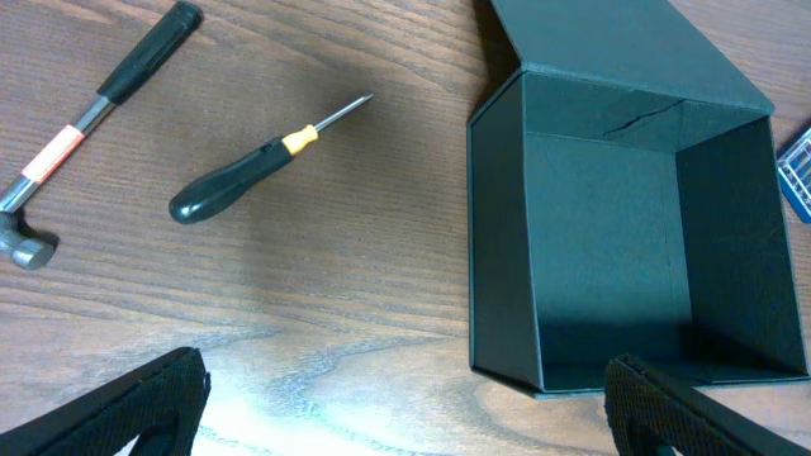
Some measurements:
[request] Lateral shift needed to align the end effector with the hammer at (29, 251)? Reply in plain English.
[reply] From here, 7.9 inches left.
[request] Lateral shift needed to align the end effector with the screwdriver at (207, 196)? Reply in plain English.
[reply] From here, 4.6 inches left.
[request] Report the distance the hammer at (29, 251) lies ahead of the fingertips along the gripper's heading. Reply in plain English.
[reply] Around 4.6 inches forward.
